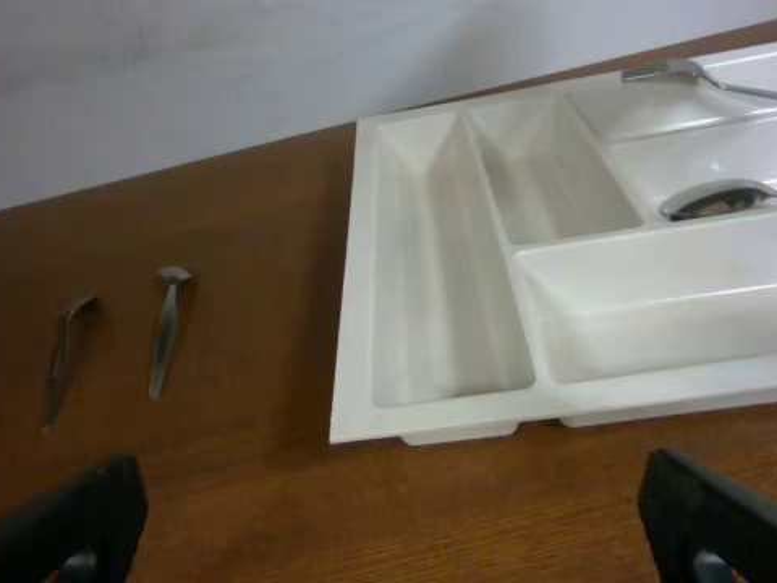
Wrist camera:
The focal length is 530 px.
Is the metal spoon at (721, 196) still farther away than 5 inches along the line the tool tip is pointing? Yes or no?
yes
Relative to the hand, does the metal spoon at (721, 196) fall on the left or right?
right
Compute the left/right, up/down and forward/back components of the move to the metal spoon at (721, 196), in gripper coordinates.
8.8 inches right, then 1.1 inches down, then 11.2 inches forward
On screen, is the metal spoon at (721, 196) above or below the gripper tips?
above
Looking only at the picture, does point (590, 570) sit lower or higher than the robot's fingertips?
lower
